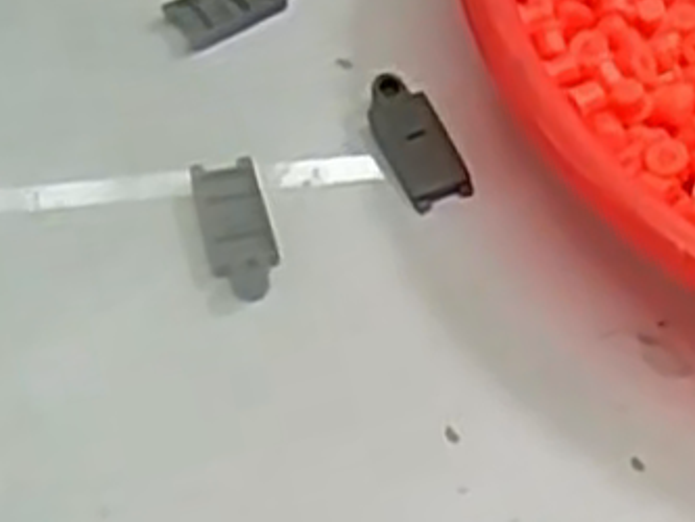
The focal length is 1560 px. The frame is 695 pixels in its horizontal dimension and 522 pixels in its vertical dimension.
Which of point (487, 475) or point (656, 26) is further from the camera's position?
point (656, 26)

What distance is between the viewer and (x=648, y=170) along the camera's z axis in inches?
13.30

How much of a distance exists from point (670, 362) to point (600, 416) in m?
0.022

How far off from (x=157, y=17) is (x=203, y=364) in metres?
0.101

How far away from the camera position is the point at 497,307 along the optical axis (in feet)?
1.130

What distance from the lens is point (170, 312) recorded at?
0.344m

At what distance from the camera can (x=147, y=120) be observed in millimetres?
373

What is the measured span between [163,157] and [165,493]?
8.4 cm

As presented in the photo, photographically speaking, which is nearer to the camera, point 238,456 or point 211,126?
point 238,456

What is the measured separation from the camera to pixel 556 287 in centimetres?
34.9

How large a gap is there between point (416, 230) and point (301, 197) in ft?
0.090

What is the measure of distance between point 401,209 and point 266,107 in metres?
0.044

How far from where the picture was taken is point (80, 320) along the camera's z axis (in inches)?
13.52

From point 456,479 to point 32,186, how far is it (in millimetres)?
120

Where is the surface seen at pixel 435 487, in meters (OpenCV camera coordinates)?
(0.018, 0.046, 0.319)

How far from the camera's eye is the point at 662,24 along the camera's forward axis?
1.201 feet

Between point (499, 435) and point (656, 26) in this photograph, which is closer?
point (499, 435)

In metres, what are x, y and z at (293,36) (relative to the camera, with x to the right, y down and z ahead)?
(-0.013, -0.056, 0.389)

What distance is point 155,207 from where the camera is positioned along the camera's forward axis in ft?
1.171

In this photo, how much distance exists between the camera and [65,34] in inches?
15.36

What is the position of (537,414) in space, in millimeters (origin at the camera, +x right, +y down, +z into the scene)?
(40, 32, 329)
